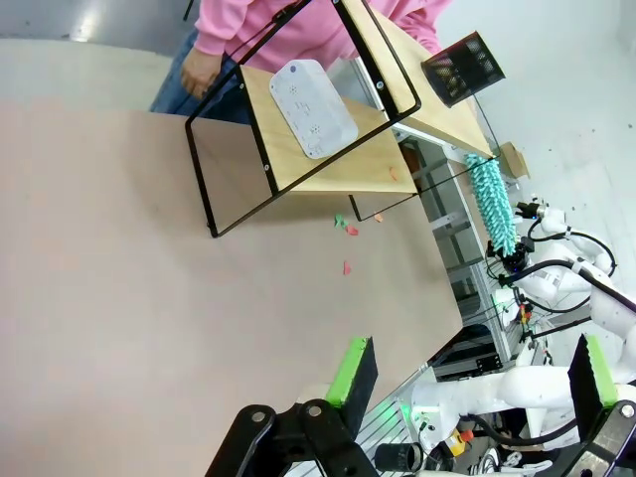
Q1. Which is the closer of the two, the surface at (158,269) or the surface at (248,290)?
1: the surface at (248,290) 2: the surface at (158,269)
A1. 2

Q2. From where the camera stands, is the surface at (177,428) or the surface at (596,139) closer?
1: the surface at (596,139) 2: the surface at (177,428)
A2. 2

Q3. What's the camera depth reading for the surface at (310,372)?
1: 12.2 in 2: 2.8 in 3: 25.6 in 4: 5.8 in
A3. 3

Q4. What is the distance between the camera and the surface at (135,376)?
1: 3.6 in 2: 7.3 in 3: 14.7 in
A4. 3

